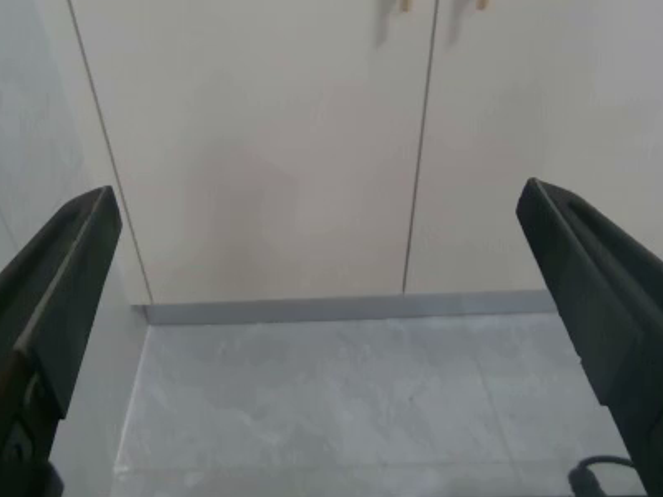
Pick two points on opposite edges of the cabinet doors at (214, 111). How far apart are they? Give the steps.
Real size ≈ 35.7 cm
Edges: (101, 111), (421, 111)
Size in pixels = 421 - 101 = 320 px
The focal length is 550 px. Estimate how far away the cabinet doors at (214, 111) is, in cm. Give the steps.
Depth = focal length · real size / size in pixels = 550 · 35.7 / 320 = 61.4 cm
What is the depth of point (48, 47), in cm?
56.9
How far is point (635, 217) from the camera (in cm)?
71.6
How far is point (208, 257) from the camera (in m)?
0.737
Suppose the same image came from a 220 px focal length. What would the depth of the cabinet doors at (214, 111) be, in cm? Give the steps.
Depth = focal length · real size / size in pixels = 220 · 35.7 / 320 = 24.5 cm
